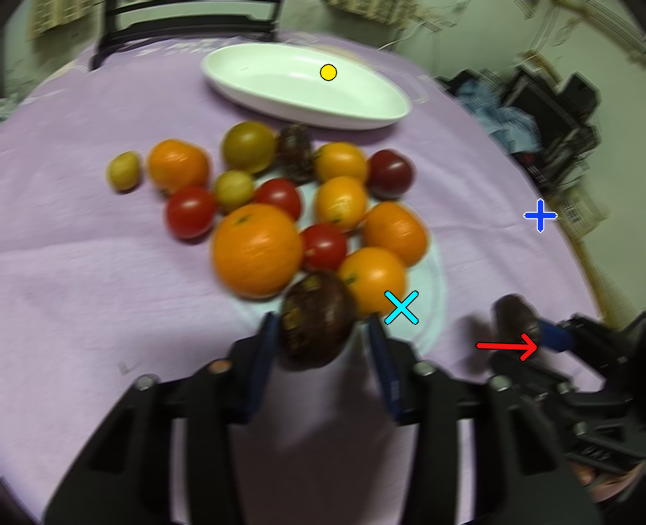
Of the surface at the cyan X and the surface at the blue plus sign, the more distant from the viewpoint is the surface at the blue plus sign.
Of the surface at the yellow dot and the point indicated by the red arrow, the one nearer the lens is the point indicated by the red arrow.
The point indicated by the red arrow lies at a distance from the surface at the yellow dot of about 42 centimeters.
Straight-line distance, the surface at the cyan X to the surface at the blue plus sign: 37 centimeters.
